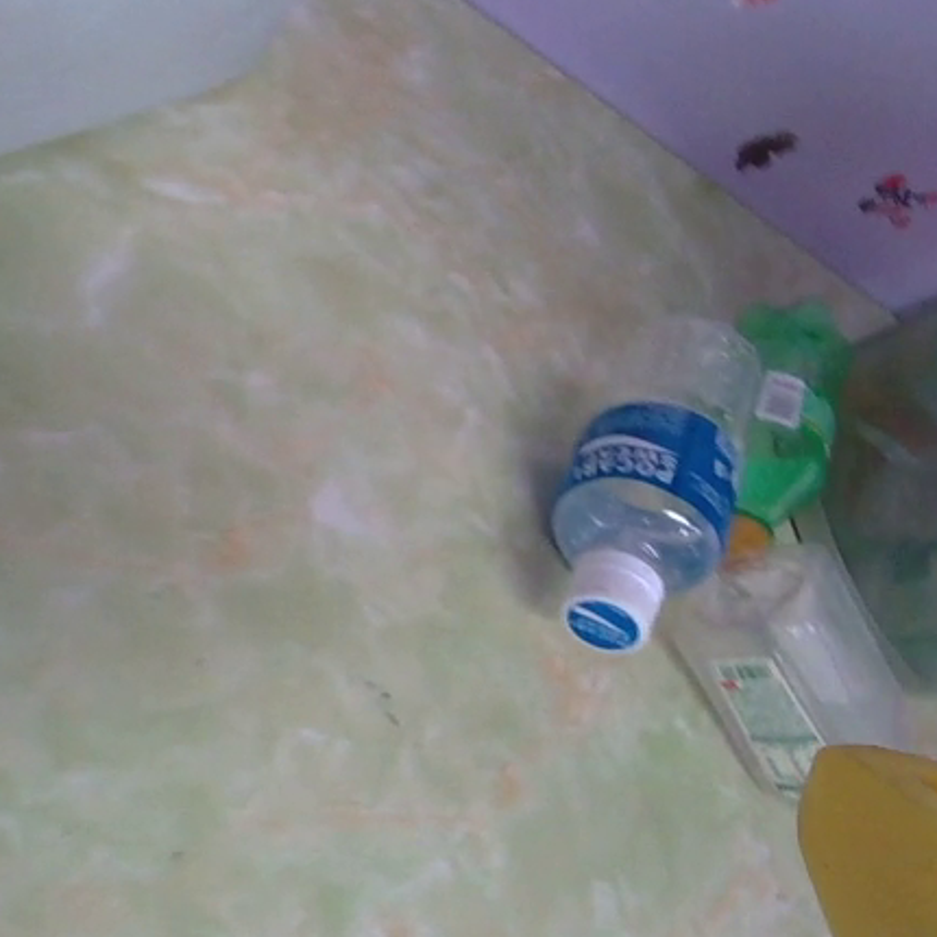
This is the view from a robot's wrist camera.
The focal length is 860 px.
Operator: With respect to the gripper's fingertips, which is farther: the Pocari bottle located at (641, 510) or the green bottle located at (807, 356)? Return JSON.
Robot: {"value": "green bottle"}
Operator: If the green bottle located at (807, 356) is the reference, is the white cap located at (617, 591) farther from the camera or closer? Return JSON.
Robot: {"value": "closer"}
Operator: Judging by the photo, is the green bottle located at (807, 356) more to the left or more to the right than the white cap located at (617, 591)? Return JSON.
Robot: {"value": "right"}
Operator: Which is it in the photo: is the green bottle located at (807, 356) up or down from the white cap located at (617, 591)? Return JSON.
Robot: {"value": "up"}
